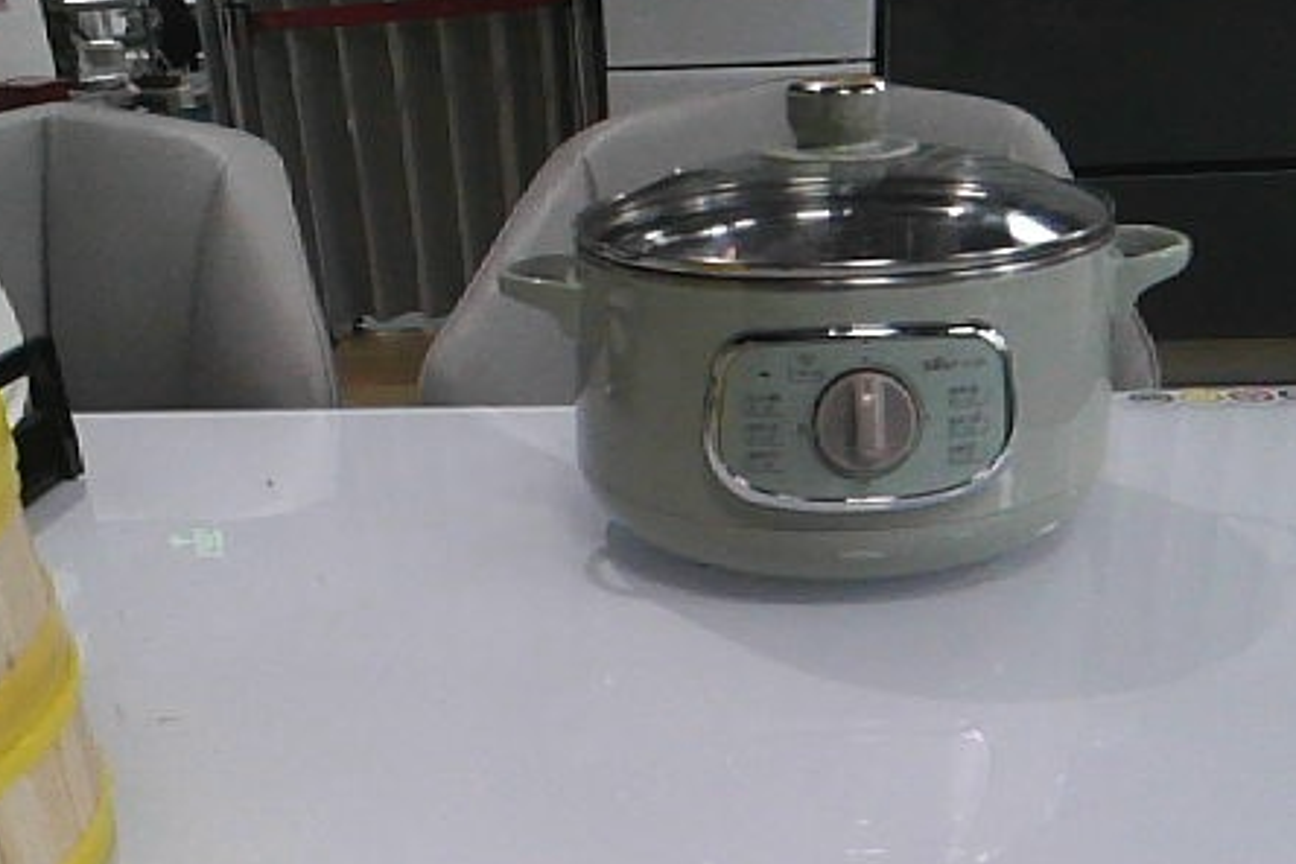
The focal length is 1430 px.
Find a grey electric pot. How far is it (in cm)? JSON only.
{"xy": [842, 334], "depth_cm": 54.5}
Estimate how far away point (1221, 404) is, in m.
0.823
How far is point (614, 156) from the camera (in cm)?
99.7
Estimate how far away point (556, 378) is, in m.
0.967
